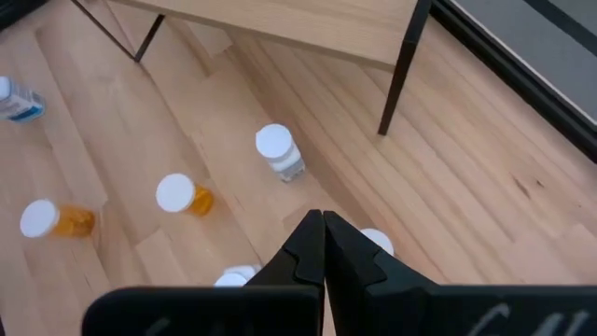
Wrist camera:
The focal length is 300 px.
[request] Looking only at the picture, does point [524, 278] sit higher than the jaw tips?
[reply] no
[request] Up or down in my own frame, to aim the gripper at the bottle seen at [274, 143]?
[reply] down
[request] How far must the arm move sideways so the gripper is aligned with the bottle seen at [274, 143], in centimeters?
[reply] 3.4 cm to the left
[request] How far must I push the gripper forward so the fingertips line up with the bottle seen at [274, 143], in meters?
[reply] 0.214 m
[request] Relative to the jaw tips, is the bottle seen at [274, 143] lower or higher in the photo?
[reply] higher
